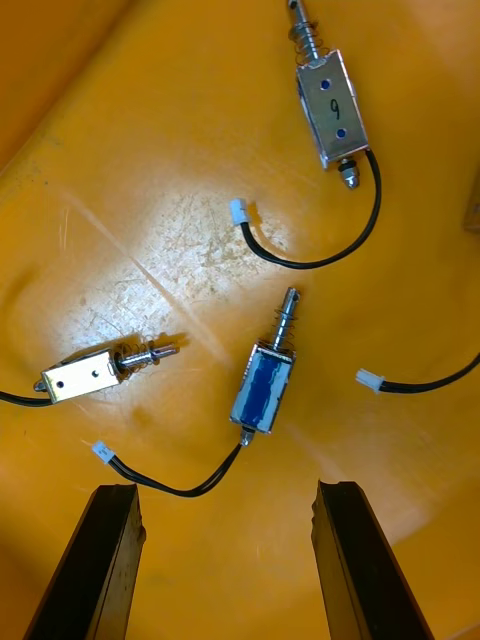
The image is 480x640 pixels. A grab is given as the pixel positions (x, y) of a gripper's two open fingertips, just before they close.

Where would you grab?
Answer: [[376, 410], [408, 343]]

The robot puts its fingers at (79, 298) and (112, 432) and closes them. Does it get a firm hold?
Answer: No

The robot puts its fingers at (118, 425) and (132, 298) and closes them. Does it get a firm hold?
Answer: No

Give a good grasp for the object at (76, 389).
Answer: [[38, 383], [202, 335]]

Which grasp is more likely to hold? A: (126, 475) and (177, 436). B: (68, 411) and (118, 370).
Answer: A

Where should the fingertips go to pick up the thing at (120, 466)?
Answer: [[126, 492], [194, 434]]

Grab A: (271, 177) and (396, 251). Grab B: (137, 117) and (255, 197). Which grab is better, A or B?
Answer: A

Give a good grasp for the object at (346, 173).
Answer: [[219, 154], [395, 254]]

